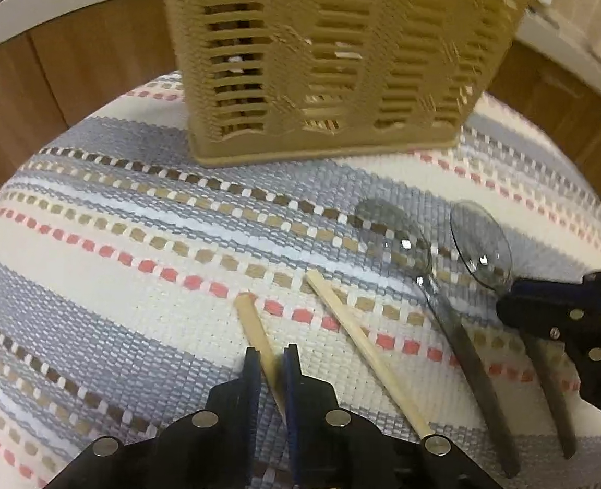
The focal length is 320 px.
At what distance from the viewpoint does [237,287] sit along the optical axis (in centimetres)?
14.1

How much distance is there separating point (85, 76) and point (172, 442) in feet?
1.321

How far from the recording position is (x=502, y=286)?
156mm

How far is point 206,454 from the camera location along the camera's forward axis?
66mm

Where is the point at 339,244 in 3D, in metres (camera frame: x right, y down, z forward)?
(0.019, 0.000, 0.157)

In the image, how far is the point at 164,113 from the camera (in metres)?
0.197

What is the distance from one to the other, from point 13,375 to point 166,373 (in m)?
0.091

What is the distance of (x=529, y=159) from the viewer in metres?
0.221

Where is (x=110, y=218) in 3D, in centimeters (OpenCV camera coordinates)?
(-10.2, -1.7, 15.2)

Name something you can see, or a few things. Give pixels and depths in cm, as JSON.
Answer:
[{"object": "tan slotted utensil basket", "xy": [326, 47], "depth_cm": 12.3}, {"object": "wooden chopstick", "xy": [255, 324], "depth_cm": 13.3}, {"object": "striped woven mat", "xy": [107, 266], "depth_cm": 13.9}]

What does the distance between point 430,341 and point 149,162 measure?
0.181 meters

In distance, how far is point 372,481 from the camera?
54 mm

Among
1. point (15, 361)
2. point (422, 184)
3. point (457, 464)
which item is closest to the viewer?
point (457, 464)

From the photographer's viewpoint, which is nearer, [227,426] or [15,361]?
[227,426]

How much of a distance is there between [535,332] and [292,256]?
0.124 metres

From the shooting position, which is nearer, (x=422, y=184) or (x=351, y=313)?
(x=351, y=313)

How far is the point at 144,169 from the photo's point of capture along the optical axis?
0.171 meters

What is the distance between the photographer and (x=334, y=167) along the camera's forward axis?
0.182 meters
